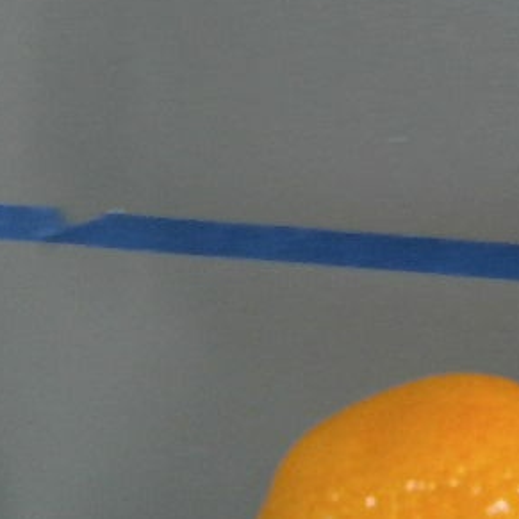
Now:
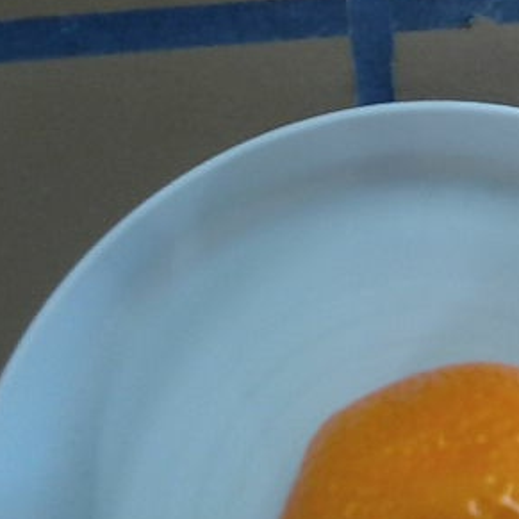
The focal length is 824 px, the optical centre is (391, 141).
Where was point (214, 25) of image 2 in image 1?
out of view
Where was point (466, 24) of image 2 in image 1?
out of view
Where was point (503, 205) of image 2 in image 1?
out of view
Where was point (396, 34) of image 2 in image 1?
out of view
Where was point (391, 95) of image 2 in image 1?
out of view
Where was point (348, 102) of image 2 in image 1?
out of view
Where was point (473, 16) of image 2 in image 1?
out of view
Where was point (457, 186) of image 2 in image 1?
out of view
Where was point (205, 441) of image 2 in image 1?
out of view
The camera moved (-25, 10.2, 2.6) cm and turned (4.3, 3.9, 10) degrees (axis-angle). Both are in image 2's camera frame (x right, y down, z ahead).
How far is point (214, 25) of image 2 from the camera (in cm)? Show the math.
In image 1: out of view, so can't triangulate
Depth ≈ 18.9 cm
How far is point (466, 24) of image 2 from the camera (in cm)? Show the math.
In image 1: out of view, so can't triangulate
Depth ≈ 18.9 cm
